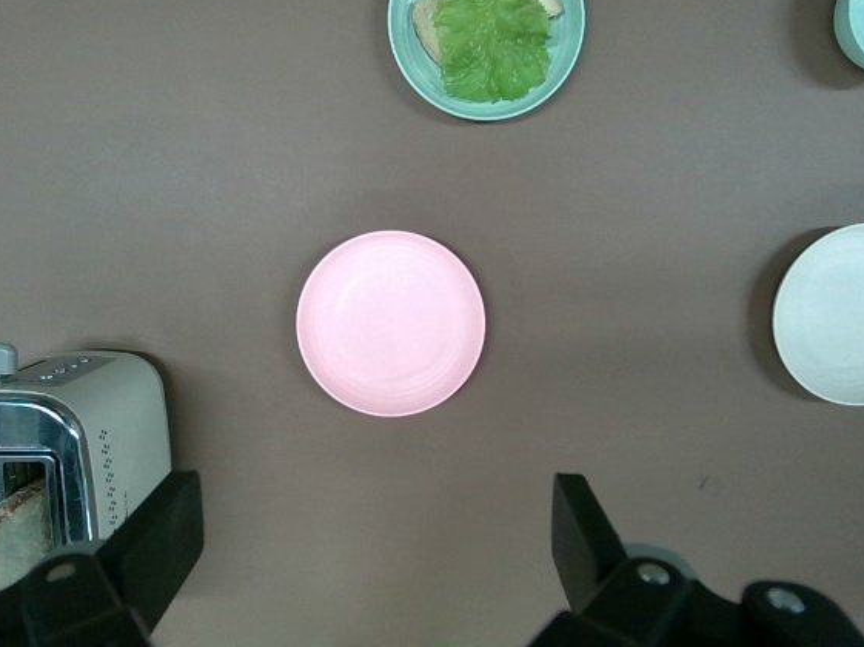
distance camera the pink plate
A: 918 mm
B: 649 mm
B
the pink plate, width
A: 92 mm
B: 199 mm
B
